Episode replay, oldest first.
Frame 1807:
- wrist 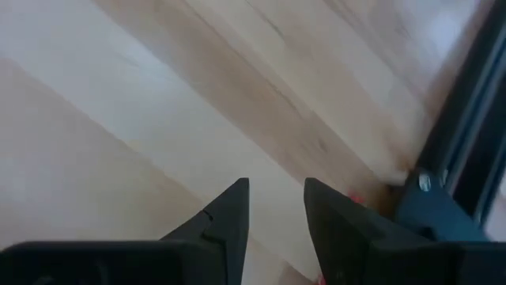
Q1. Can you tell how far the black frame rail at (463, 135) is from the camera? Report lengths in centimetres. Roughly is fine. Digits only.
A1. 21

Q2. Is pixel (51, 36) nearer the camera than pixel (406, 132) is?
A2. yes

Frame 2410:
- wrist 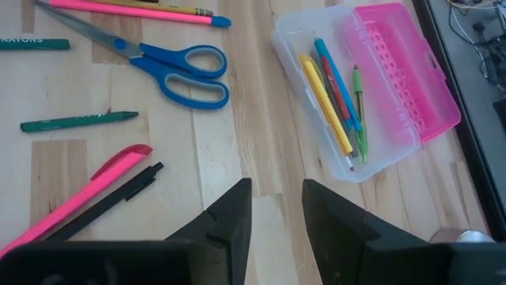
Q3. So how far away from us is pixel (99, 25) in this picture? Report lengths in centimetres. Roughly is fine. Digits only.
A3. 25

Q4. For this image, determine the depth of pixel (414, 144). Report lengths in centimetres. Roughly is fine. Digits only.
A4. 33

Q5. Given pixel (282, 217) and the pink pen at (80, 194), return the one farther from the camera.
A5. pixel (282, 217)

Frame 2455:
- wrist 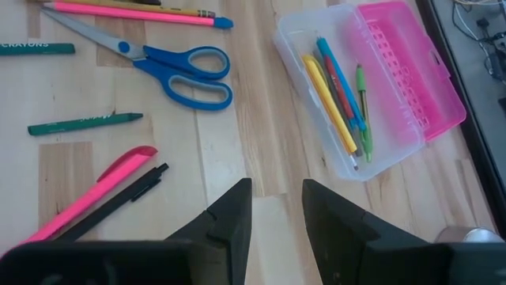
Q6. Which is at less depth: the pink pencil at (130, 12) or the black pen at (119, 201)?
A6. black pen

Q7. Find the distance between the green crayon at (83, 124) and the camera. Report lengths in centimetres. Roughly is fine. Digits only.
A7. 22

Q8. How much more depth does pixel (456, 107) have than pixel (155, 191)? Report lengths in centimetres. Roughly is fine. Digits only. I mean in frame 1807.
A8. 8

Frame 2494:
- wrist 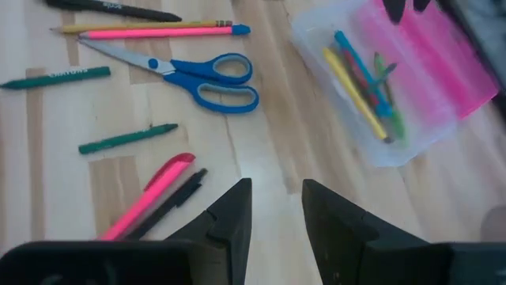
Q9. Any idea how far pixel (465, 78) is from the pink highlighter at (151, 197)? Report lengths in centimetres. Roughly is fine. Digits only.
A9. 48

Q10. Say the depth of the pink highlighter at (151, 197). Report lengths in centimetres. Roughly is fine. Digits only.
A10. 23

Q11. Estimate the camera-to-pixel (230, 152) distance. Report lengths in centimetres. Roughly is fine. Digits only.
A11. 27

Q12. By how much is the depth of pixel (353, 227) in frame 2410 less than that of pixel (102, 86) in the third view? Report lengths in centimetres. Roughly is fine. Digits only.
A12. 18

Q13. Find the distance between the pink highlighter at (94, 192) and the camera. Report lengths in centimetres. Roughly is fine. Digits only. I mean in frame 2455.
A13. 21

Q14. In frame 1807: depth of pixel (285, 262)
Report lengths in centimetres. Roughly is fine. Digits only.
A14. 16

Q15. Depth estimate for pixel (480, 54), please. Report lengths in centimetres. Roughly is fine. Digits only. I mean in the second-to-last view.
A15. 231

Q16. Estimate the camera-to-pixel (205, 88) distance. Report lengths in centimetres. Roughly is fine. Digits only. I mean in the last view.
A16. 28

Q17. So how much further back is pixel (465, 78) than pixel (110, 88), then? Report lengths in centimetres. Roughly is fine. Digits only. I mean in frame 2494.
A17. 15

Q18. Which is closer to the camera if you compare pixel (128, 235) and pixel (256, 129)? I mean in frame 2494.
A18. pixel (128, 235)

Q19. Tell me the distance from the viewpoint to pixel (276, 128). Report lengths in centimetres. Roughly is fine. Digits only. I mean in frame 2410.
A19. 30

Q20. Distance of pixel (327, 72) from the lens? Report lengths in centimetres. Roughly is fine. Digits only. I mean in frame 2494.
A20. 30

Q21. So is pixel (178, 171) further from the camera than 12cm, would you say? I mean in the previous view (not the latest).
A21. yes

